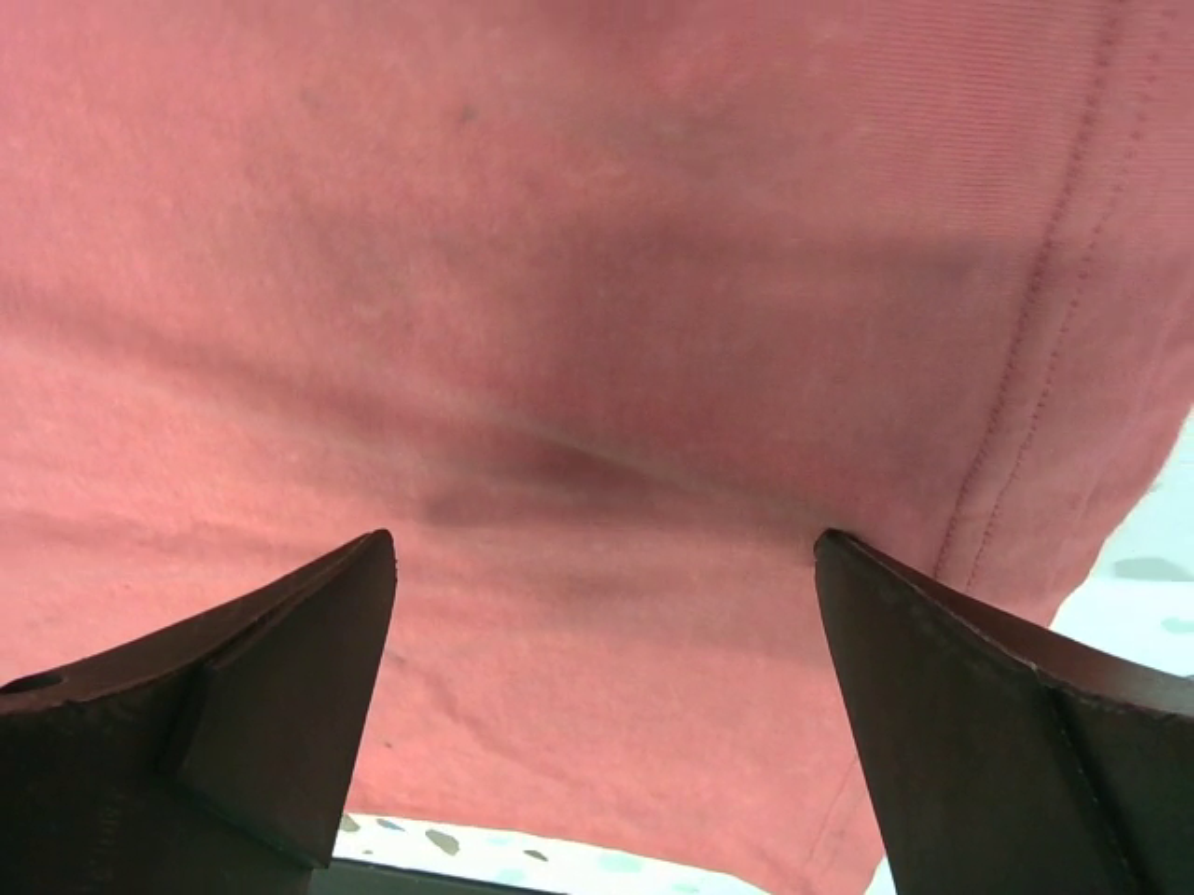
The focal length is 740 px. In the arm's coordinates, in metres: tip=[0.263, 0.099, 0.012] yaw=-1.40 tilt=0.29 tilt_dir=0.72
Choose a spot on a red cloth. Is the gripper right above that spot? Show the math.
Red cloth: at (594, 297)
Where the gripper would land: (613, 514)
Offset right in the image ≈ -0.004 m
Offset up in the image ≈ 0.048 m
Image right, in the arm's axes = (cos(yaw), sin(yaw)) = (cos(-1.40), sin(-1.40)) = (0.170, -0.985)
Image up, in the arm's axes = (-sin(yaw), cos(yaw)) = (0.985, 0.170)
Move = offset right · image right + offset up · image up = -0.004 · (0.170, -0.985) + 0.048 · (0.985, 0.170) = (0.047, 0.012) m
New position = tip + move = (0.263, 0.099) + (0.047, 0.012) = (0.310, 0.111) m
Length of the move = √(0.047² + 0.012²) = 0.049 m
Lined up (within 0.02 m)? 0.049 ≥ 0.02, so no
